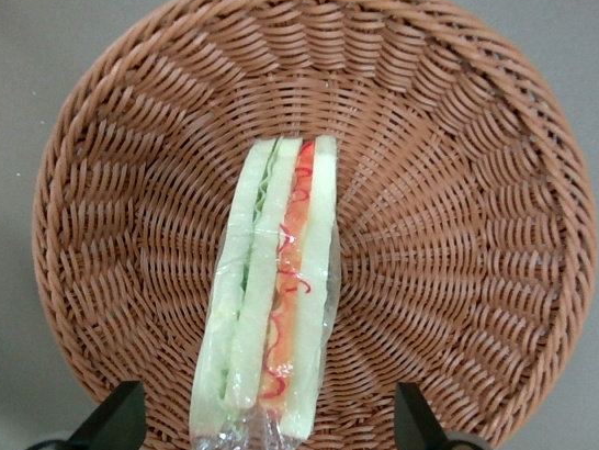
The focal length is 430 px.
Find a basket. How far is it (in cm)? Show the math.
Pixel: (478, 160)
Edges: (33, 245), (597, 245)
Size in the image = 597 − 33 = 564 px
True size ≈ 29.0 cm
Depth = focal length × true size ÷ size in the image = 430 × 29.0 ÷ 564 = 22.1 cm
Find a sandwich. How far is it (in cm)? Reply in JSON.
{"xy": [270, 301], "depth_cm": 18.1}
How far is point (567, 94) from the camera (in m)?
0.244
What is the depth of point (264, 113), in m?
0.243
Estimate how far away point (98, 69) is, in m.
0.203
